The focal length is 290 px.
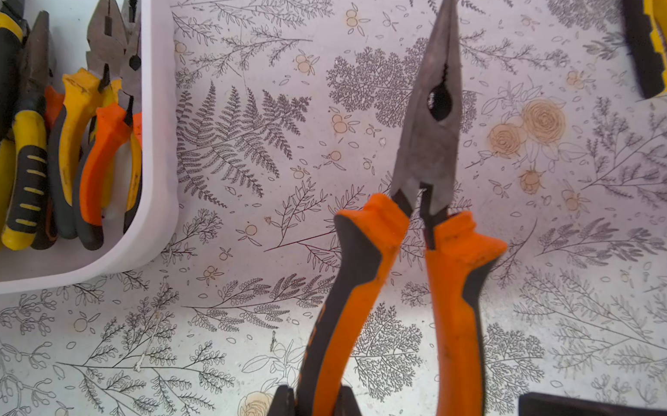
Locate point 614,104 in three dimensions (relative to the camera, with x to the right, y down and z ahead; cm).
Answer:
(25.1, -8.6, 27.7)

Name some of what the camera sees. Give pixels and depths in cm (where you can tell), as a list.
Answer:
- storage box [157,141]: 17.2 cm
- orange needle-nose pliers [426,141]

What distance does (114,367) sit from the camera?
19.0 cm

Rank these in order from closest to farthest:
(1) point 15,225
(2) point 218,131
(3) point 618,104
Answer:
(1) point 15,225 < (2) point 218,131 < (3) point 618,104

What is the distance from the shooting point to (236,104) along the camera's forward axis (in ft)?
0.799

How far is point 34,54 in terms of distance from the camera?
0.201 metres

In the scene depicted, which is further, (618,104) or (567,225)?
(618,104)

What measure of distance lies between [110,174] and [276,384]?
7.41 inches

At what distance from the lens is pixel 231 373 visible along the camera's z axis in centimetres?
19.6

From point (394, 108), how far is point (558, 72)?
0.519ft

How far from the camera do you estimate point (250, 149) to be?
0.235 metres

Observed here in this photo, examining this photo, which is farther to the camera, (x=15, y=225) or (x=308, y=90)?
(x=308, y=90)

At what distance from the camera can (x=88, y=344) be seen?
19.2cm

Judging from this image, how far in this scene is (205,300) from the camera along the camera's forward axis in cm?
20.6

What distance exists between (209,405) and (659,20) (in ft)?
1.598

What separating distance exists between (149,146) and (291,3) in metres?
0.186

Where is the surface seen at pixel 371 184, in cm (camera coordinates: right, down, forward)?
(3.0, -1.7, 23.8)

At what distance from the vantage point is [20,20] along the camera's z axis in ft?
0.724
